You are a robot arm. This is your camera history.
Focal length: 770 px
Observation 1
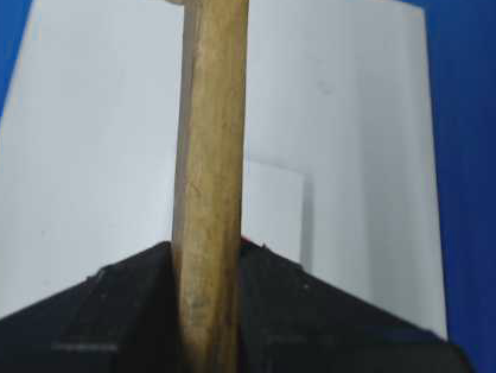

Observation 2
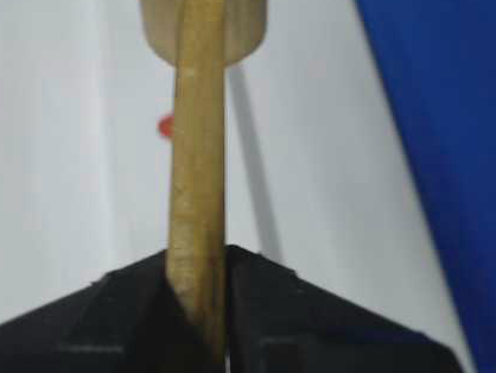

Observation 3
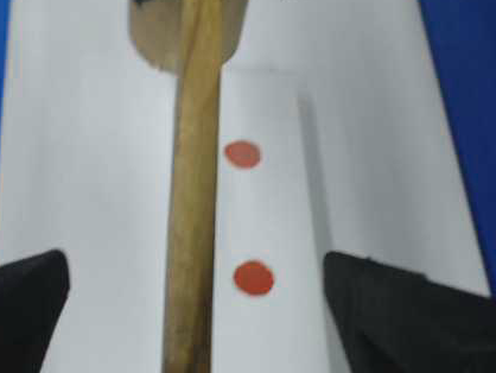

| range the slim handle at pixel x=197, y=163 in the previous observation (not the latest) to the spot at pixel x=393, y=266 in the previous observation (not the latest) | 23.6cm |
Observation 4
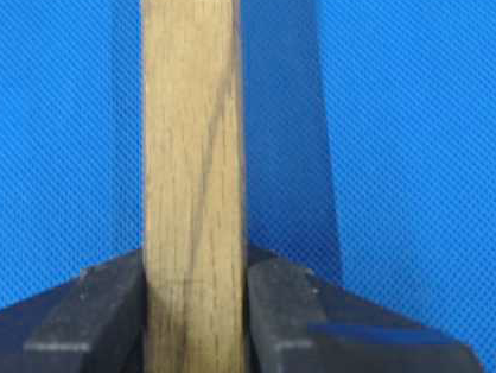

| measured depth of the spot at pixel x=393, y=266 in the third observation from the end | 35.2cm |
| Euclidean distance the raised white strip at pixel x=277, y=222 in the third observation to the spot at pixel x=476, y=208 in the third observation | 10.9cm |
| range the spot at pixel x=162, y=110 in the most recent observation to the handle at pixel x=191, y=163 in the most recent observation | 1.0cm |
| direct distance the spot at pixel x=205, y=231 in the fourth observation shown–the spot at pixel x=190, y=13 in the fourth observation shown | 3.5cm |
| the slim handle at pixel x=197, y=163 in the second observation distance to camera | 13.2cm |
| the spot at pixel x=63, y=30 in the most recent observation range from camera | 15.7cm |
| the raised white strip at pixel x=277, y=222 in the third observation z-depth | 34.4cm |
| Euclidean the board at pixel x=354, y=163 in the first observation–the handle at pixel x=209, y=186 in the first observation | 28.2cm |
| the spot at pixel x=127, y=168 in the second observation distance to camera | 35.9cm |
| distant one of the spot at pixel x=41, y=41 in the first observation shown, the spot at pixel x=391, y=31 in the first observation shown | the spot at pixel x=391, y=31 in the first observation shown |
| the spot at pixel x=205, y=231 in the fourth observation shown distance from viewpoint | 12.1cm |
